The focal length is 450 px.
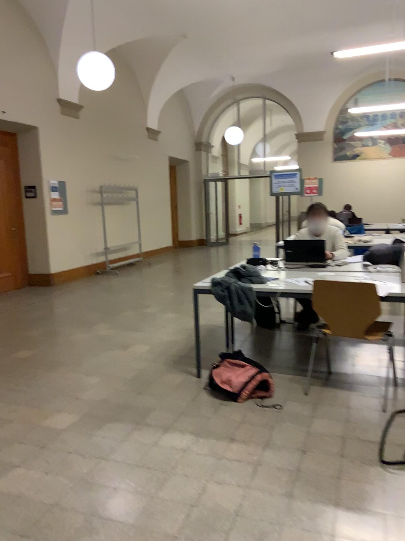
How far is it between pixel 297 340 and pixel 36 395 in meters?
2.35

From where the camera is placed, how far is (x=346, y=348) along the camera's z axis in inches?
154

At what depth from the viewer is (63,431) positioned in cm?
265

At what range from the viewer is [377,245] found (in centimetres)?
400

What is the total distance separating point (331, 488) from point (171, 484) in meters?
0.75

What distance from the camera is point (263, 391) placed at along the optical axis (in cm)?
304

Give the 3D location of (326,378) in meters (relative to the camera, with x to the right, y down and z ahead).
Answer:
(0.94, 0.85, 3.36)

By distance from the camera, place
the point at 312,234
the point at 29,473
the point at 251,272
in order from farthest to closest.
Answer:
the point at 312,234, the point at 251,272, the point at 29,473

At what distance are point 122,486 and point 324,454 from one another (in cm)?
105

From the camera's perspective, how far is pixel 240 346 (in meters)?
4.19

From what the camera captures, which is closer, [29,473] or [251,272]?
[29,473]

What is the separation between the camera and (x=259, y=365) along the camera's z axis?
3.33 metres

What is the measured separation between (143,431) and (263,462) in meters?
0.74

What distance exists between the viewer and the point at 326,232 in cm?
438

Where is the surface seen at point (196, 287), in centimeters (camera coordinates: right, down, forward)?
(-4, 17, 336)

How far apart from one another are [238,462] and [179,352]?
1.77m

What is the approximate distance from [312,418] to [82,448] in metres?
1.37

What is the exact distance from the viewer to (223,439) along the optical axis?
99.2 inches

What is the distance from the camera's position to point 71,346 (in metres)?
4.23

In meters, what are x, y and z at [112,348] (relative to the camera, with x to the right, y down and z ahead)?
(-0.83, 0.78, 4.14)

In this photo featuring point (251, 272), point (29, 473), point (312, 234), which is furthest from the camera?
point (312, 234)

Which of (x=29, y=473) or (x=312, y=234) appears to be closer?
(x=29, y=473)

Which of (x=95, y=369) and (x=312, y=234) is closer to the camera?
(x=95, y=369)
